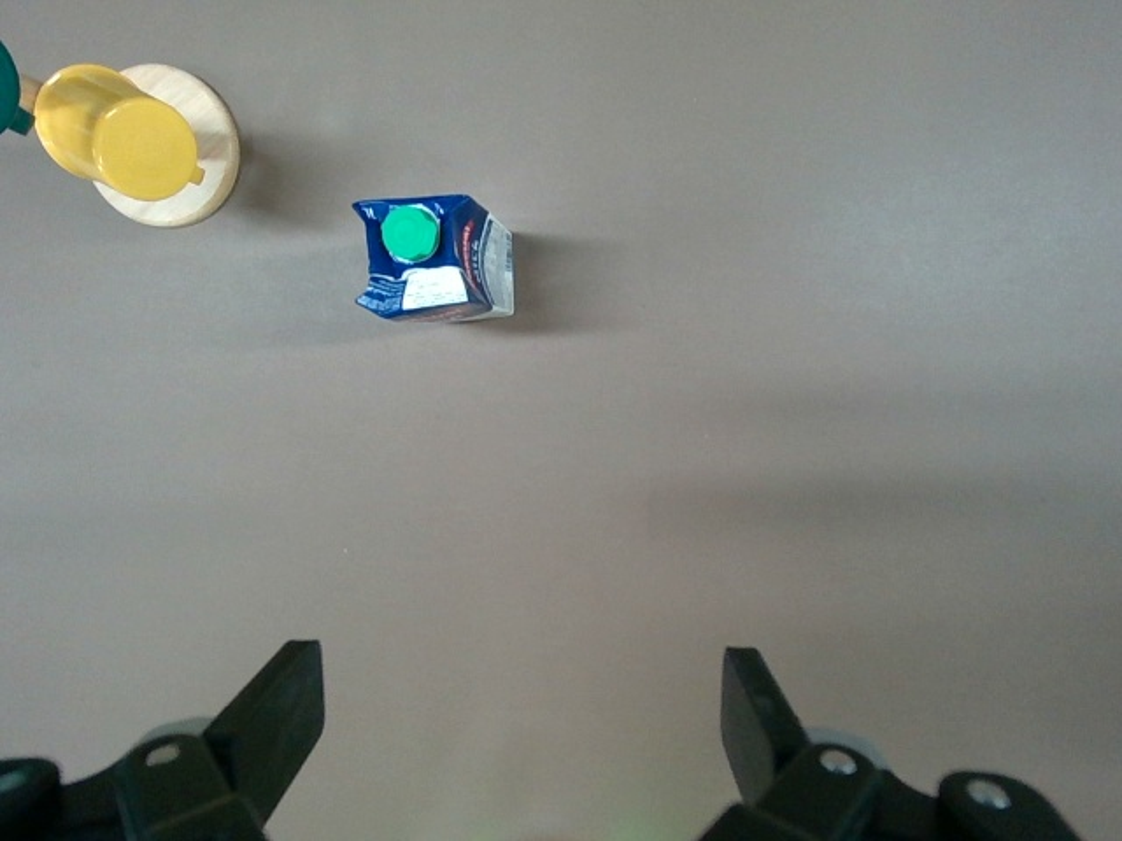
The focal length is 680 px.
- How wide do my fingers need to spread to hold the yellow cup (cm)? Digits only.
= 6.7
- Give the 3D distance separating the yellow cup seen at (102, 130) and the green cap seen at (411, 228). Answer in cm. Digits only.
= 21.4
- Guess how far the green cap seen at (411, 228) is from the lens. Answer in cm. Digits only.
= 39.1
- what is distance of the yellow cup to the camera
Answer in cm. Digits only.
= 42.0
